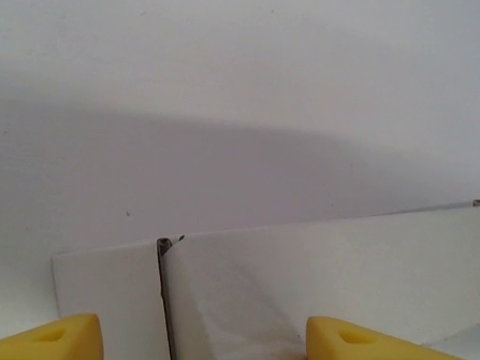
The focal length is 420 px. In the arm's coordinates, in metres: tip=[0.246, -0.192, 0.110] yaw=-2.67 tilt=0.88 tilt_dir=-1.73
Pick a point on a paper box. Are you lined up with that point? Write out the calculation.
Paper box: pixel (291, 299)
Spot straight below the gripper: (210, 336)
Gap right in the image: about 0.020 m
Gap up in the image: about 0.008 m
Image right, in the arm's axes = (cos(yaw), sin(yaw)) = (cos(-2.67), sin(-2.67)) = (-0.891, -0.454)
Image up, in the arm's axes = (-sin(yaw), cos(yaw)) = (0.454, -0.891)
Move = gap right * image right + gap up * image up = 0.020 * (-0.891, -0.454) + 0.008 * (0.454, -0.891) = (-0.014, -0.016) m
Goal = tip + move = (0.246, -0.192) + (-0.014, -0.016) = (0.232, -0.208) m
Distance to move = sqrt((-0.014)^2 + (-0.016)^2) = 0.021 m
Lined up (within 0.02 m)? 0.021 >= 0.02, so no
